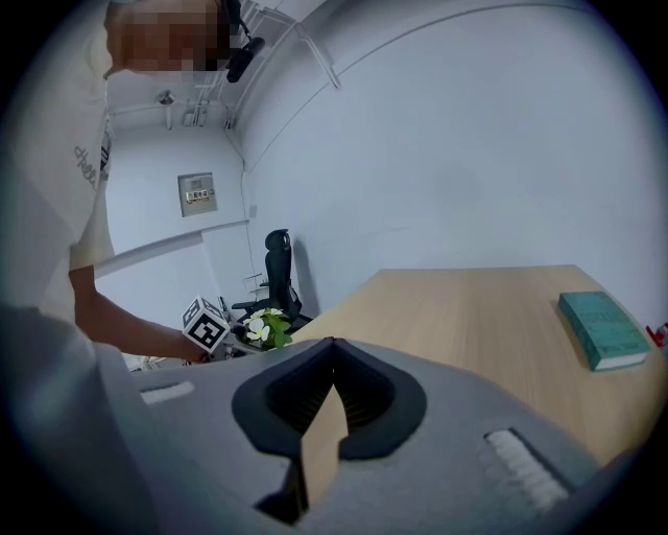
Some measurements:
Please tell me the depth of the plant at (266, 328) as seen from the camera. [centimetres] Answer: 32 centimetres or so.
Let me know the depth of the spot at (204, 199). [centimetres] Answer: I'd say 155 centimetres.
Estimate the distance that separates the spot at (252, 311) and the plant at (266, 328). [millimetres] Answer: I'd say 1065 millimetres.
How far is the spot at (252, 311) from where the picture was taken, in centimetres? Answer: Close to 121 centimetres.
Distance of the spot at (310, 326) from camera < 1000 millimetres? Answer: Yes
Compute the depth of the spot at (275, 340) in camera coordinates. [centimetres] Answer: Estimated at 32 centimetres.
